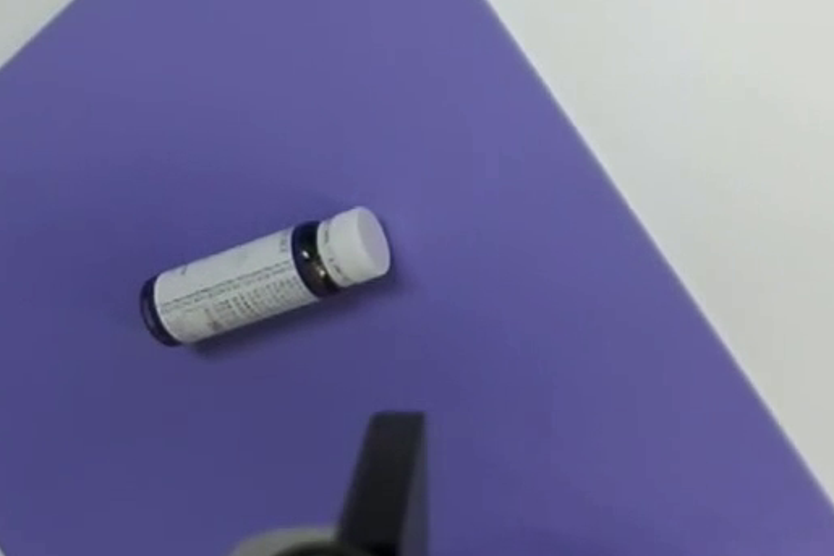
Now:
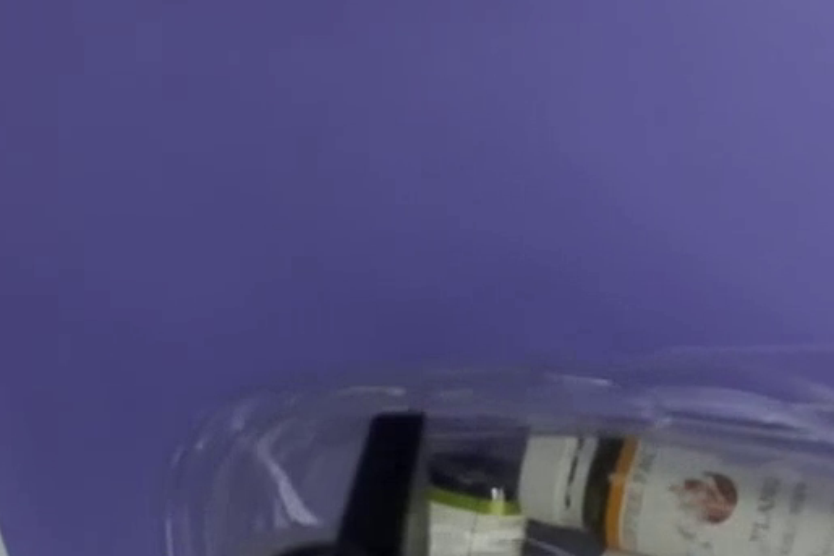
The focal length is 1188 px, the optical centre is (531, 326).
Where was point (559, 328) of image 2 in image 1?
[517, 548]
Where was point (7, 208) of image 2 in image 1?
[109, 555]
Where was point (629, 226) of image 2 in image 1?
[545, 474]
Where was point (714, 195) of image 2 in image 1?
[593, 444]
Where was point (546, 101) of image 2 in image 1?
[470, 408]
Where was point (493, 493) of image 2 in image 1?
out of view
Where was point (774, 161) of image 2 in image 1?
[624, 415]
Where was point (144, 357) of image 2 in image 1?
out of view
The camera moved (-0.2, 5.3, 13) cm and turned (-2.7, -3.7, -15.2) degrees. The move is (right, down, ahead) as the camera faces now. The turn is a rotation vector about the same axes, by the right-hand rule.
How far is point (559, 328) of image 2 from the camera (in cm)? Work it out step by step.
Match in image 1: (517, 548)
Lens distortion: small
Corrected for the turn = (517, 548) rotated by (2.7, 3.7, 15.2) degrees = (543, 490)
Disparity in y = 490 - 328 = 162 px
Pixels from centre = 490 - 326 = 164 px
Depth = (focal length × move down - pixels from centre × move ahead) / disparity = (1188 × 5.3 - 164 × 13) / 162 = (6296.4 - 2132) / 162 = 4164.4 / 162 = 25.7 cm
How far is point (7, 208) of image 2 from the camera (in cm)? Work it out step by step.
Match in image 1: (109, 555)
Lens distortion: small
Corrected for the turn = (109, 555) rotated by (2.7, 3.7, 15.2) degrees = (158, 389)
Disparity in y = 389 - 208 = 181 px
Pixels from centre = 389 - 326 = 63 px
Depth = (focal length × move down - pixels from centre × move ahead) / disparity = (1188 × 5.3 - 63 × 13) / 181 = (6296.4 - 819) / 181 = 5477.4 / 181 = 30.3 cm
